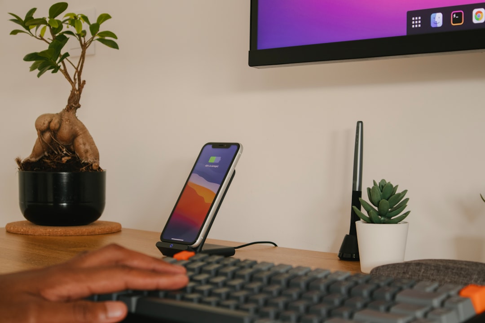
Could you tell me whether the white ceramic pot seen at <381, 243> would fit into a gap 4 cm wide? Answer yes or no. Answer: No.
